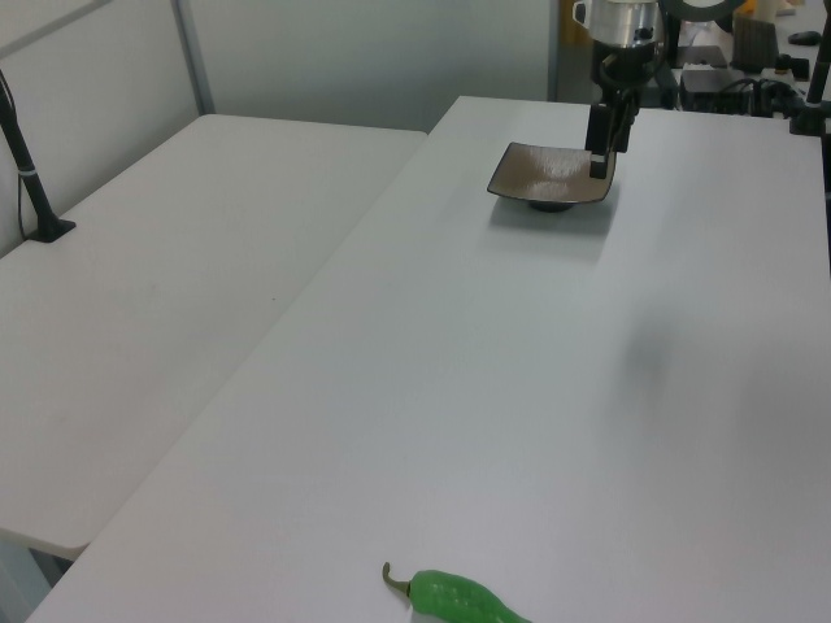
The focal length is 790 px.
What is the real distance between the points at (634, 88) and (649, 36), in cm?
6.9
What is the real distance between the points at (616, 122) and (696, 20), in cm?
19.1
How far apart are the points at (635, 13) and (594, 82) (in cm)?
10.1
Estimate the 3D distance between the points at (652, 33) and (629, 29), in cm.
3.1
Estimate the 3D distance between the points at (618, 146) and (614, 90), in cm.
13.4
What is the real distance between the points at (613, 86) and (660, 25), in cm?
8.6
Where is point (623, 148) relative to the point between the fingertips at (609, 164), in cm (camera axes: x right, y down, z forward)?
2.6, -2.6, 2.5
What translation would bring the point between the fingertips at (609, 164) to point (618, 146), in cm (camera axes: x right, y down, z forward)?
1.9, -3.0, 2.7
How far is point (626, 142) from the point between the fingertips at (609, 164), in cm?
4.7
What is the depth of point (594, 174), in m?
1.034
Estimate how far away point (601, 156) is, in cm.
101.3
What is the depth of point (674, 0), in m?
0.821
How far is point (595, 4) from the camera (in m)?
0.944
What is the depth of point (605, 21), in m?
0.937
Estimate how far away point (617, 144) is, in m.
1.102
